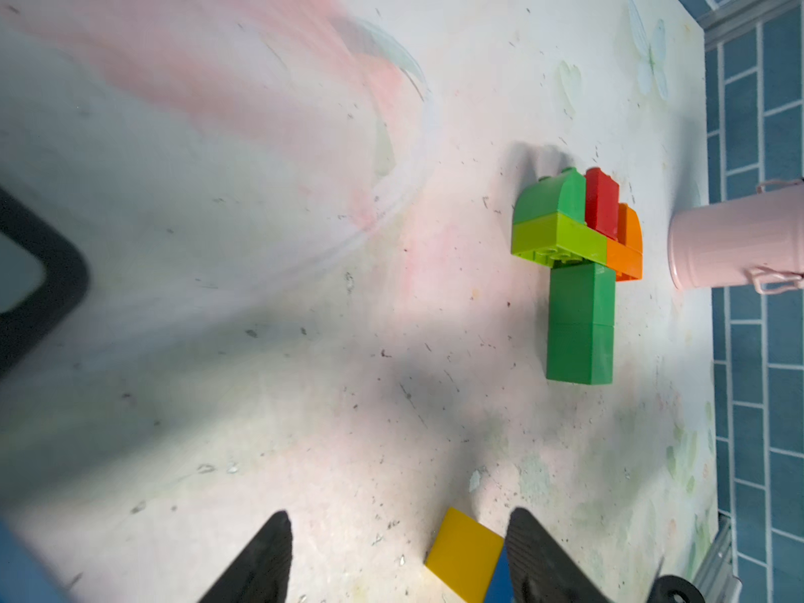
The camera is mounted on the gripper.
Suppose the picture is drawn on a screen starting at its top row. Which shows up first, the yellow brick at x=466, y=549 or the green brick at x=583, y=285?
The green brick

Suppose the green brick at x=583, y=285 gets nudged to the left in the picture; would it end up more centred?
Yes

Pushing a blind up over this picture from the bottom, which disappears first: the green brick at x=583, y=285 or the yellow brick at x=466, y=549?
The yellow brick

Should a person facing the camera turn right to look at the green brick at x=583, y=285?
No

